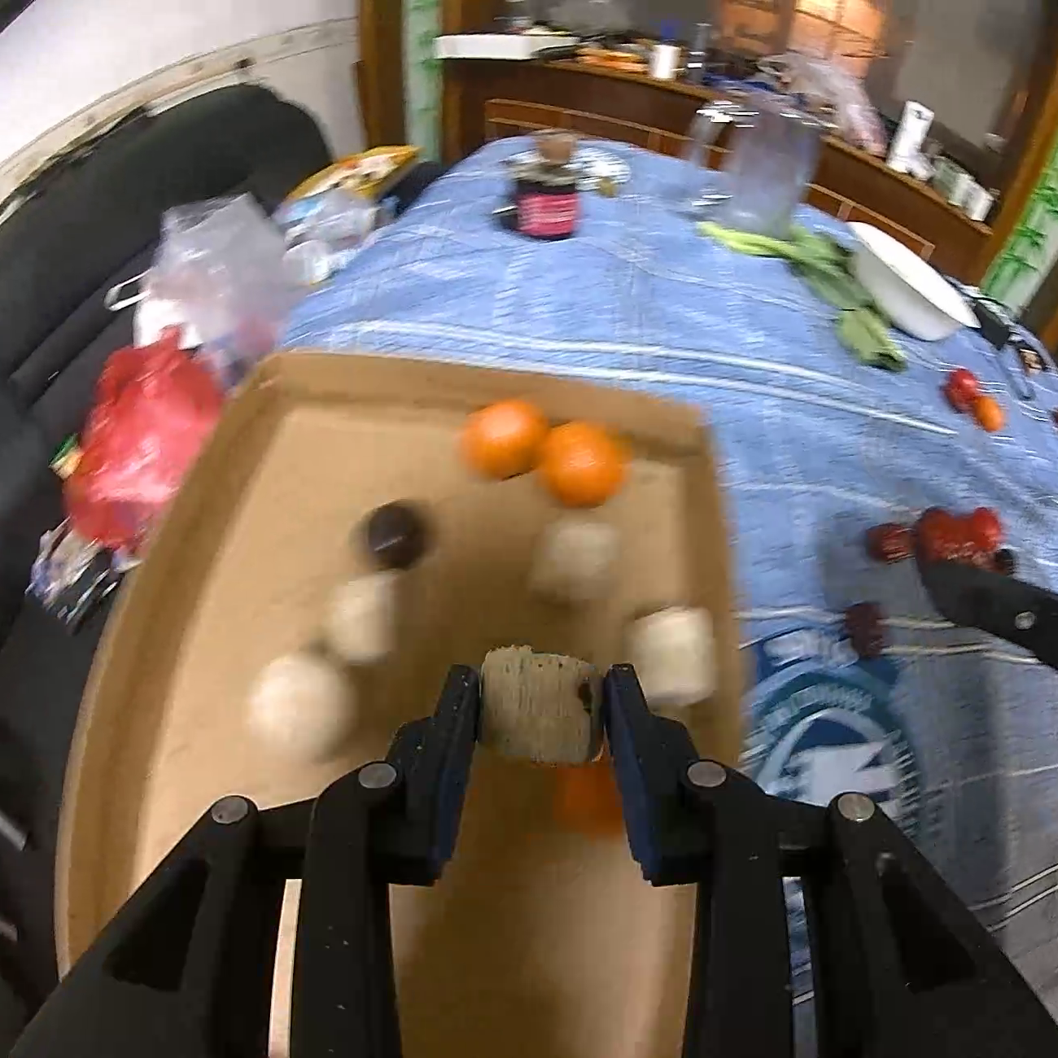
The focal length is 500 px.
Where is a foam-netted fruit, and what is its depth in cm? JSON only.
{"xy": [536, 706], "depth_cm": 10.8}
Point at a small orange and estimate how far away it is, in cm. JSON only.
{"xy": [587, 796], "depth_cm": 13.7}
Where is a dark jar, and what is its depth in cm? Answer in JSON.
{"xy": [544, 208], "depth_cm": 31.1}
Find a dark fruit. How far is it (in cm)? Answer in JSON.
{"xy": [391, 534], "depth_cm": 17.1}
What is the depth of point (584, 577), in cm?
17.1
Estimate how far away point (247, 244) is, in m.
0.468
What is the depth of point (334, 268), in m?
0.702
